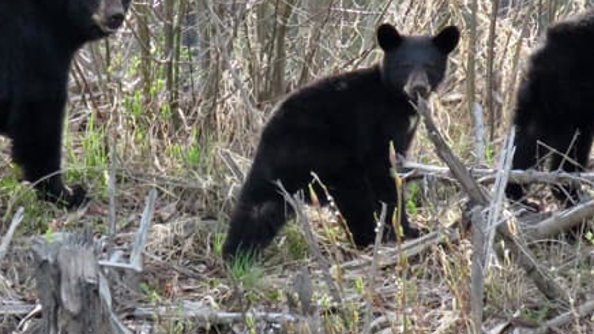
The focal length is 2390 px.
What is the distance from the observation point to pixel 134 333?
12.2 m

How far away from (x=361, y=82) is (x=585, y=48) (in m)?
1.81

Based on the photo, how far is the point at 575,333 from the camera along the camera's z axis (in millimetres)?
12023

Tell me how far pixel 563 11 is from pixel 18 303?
9.52 m

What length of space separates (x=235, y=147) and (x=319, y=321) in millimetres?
6988

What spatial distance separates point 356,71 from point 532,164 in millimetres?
1650

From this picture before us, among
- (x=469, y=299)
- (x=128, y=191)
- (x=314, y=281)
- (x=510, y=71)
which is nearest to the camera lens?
(x=469, y=299)

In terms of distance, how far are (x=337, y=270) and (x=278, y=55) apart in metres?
8.78

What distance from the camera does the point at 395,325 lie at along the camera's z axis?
34.4 ft

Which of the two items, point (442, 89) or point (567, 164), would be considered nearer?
point (567, 164)

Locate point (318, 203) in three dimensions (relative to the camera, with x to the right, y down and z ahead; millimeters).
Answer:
(123, 214, 13905)

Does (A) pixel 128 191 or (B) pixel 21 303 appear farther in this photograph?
(A) pixel 128 191

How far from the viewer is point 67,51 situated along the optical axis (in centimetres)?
1502

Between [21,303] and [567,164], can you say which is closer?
[21,303]

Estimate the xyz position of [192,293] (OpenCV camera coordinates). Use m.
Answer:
(-0.58, 0.70, 13.28)

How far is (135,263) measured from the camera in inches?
479

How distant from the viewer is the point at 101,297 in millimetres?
11352

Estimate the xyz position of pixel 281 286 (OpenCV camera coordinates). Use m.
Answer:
(-0.08, 0.65, 12.91)

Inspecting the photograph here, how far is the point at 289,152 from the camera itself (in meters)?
13.7

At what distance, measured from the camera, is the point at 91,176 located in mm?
16247

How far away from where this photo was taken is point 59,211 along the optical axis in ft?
49.7

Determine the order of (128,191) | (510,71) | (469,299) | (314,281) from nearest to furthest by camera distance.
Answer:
(469,299)
(314,281)
(128,191)
(510,71)

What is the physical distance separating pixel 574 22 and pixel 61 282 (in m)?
5.53
